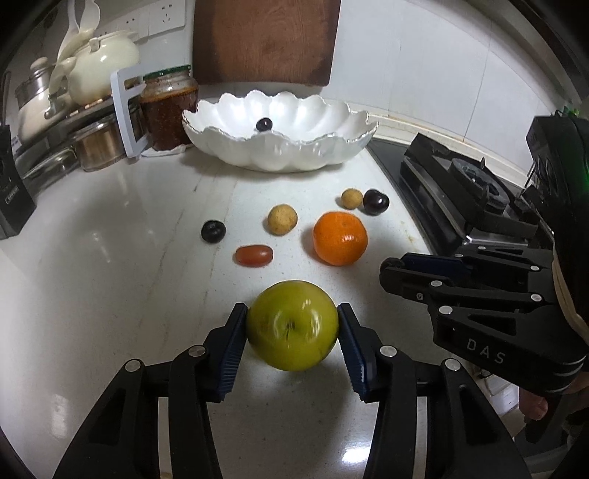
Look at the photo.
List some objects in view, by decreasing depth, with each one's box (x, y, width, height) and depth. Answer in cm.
- white scalloped bowl: [183, 90, 195, 82], 36.1 cm
- dark cherry: [256, 118, 17, 14], 34.1 cm
- glass jar: [140, 65, 58, 86], 24.1 cm
- dark cherry: [363, 189, 27, 27], 22.2 cm
- black gas stove: [367, 134, 186, 122], 22.0 cm
- dark cherry: [201, 220, 25, 24], 18.4 cm
- orange tangerine: [313, 211, 55, 55], 16.5 cm

